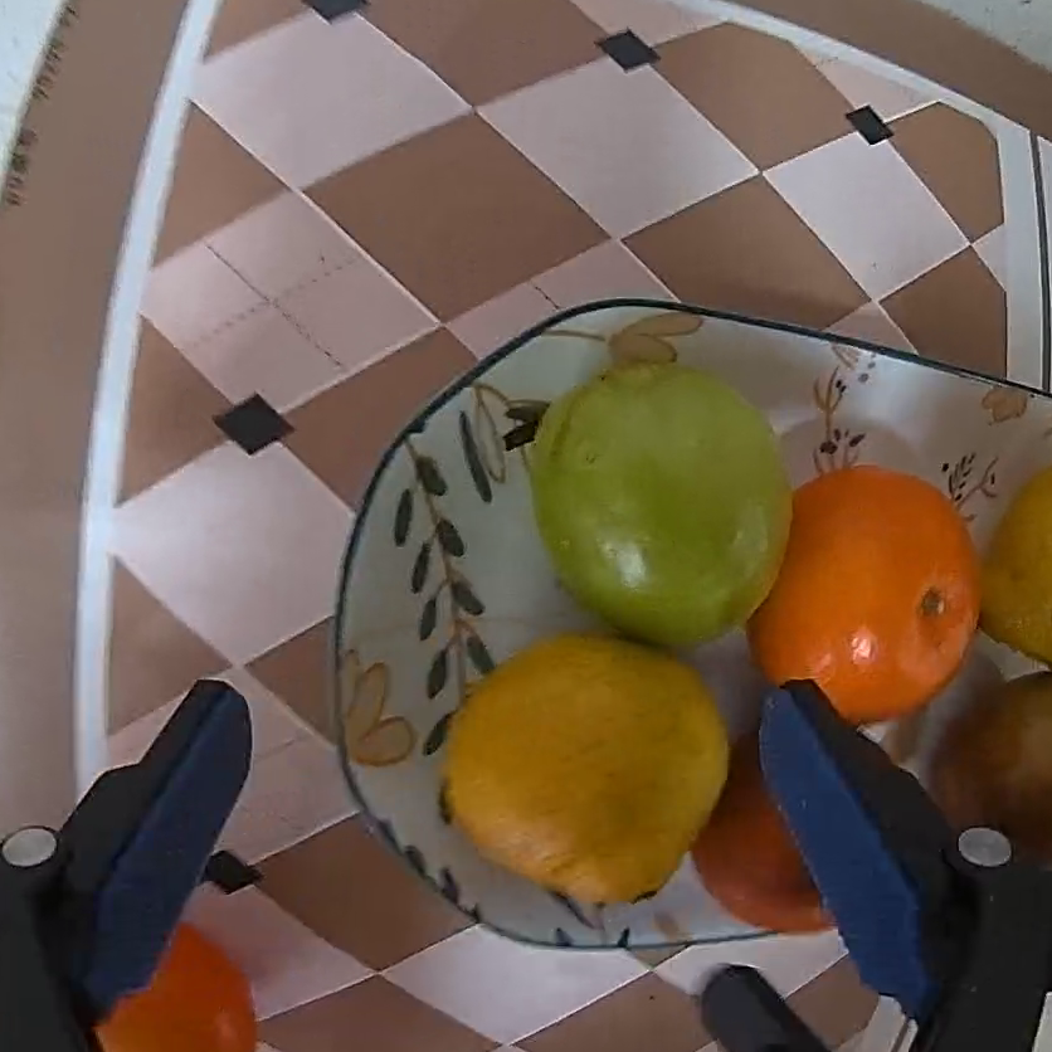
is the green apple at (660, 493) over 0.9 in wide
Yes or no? yes
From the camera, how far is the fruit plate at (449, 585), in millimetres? 178
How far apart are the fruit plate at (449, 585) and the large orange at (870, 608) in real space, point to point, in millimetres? 95
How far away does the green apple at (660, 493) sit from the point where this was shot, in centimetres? 13.8
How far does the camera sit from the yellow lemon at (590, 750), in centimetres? 13.4
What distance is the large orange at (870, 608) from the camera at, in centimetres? 15.0
